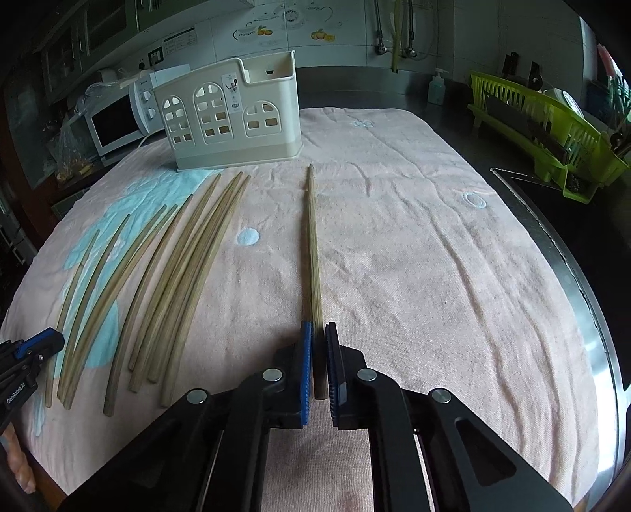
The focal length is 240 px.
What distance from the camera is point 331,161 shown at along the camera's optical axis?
0.27 meters

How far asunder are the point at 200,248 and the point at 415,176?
23.0 cm

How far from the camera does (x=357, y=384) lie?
0.07 m

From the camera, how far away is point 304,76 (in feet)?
2.63

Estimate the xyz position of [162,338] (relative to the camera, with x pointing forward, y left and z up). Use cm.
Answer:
(13.4, 10.1, -4.7)

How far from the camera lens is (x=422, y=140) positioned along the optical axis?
32.9cm

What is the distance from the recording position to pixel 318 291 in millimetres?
151

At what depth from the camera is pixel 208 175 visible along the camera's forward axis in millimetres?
281

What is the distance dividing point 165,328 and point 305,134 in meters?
0.35

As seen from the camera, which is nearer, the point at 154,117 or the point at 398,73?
the point at 154,117

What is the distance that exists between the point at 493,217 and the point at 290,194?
20.6cm

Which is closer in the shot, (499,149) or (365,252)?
(365,252)

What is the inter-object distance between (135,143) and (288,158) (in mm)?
829

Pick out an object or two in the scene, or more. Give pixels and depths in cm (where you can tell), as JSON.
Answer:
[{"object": "lone chopstick", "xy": [314, 275], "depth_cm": 15.9}, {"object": "pink towel", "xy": [434, 256], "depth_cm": 16.5}, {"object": "green dish rack", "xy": [544, 130]}]

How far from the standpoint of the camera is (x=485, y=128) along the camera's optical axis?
477 mm

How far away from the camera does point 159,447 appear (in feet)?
0.13

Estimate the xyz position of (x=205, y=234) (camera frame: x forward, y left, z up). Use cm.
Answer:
(19.5, 9.5, 3.0)

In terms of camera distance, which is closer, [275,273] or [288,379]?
[288,379]
